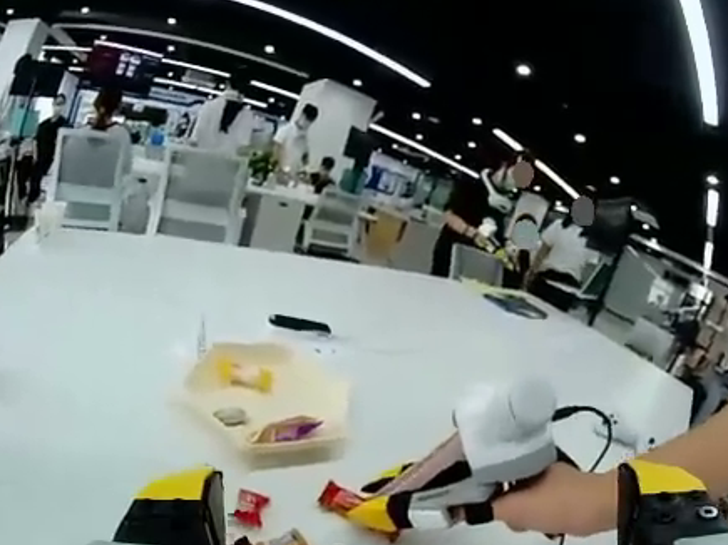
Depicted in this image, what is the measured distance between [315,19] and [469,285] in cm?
337.8

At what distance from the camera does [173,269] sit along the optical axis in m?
0.717

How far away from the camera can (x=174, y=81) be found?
15.792 feet

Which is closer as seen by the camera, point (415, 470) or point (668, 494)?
point (668, 494)

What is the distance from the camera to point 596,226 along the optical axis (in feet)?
6.372

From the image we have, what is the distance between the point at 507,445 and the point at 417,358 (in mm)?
473

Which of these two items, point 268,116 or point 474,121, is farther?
point 268,116

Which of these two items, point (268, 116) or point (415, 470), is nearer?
point (415, 470)

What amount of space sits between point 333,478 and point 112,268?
2.054 ft

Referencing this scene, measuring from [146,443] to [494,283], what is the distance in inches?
70.51

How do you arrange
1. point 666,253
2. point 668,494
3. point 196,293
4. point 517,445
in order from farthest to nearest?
point 666,253 > point 196,293 > point 517,445 > point 668,494

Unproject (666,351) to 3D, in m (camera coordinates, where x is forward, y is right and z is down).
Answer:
(3.274, 3.898, 0.958)

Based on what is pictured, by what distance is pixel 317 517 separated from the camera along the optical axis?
27.1 centimetres

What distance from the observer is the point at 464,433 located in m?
0.224

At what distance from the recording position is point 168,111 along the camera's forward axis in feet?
16.154

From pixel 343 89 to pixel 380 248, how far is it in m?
2.678

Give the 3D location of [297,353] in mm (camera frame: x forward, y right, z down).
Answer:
(505, -100, 117)

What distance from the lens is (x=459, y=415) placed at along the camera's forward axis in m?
0.232

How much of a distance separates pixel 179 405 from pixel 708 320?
594.7 centimetres

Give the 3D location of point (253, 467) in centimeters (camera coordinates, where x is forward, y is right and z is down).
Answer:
(30.9, -11.9, 19.2)

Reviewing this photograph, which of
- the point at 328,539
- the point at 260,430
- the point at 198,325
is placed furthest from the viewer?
the point at 198,325

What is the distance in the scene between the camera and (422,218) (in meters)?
5.085

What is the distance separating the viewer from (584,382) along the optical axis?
31.55 inches
